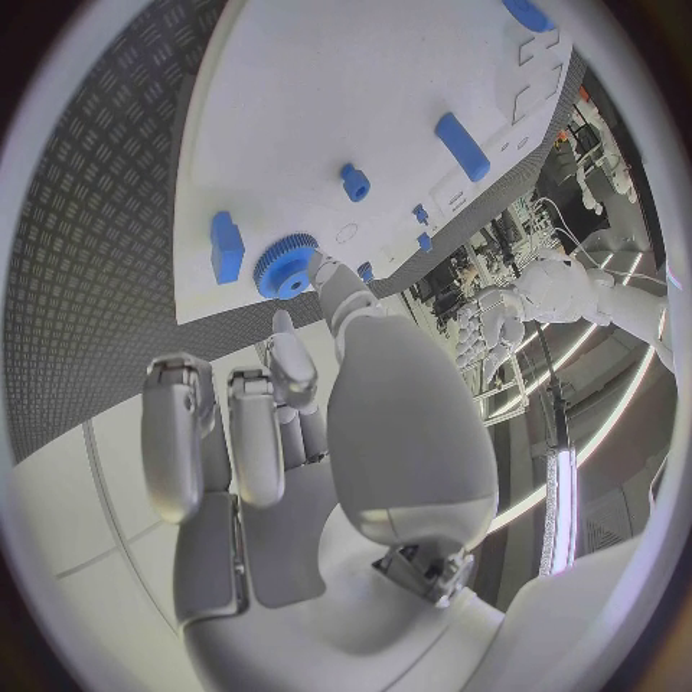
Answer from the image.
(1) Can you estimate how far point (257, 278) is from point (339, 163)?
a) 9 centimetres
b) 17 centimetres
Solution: a
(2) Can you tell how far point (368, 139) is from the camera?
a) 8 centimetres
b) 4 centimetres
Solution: a
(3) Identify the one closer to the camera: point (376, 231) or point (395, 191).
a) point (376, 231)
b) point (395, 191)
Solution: b
